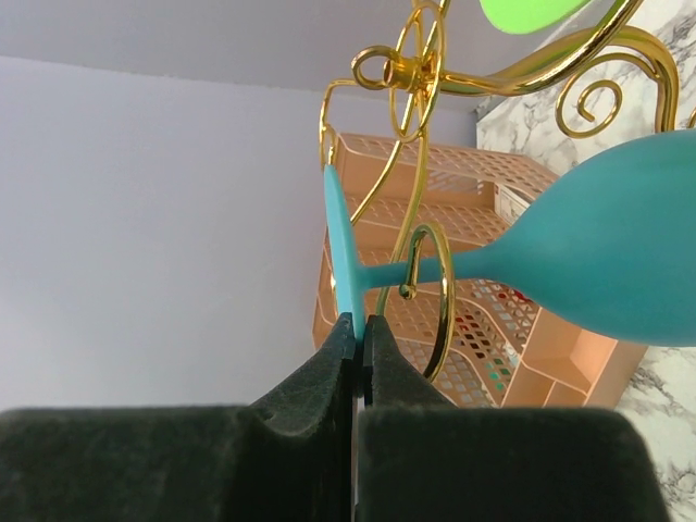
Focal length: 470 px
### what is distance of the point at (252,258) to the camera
About 755 mm

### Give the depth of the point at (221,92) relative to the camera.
About 783 mm

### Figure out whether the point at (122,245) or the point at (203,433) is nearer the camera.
The point at (203,433)

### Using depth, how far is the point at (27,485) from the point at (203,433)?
About 11 mm

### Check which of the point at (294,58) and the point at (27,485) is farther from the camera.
The point at (294,58)

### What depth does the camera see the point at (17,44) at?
About 699 mm

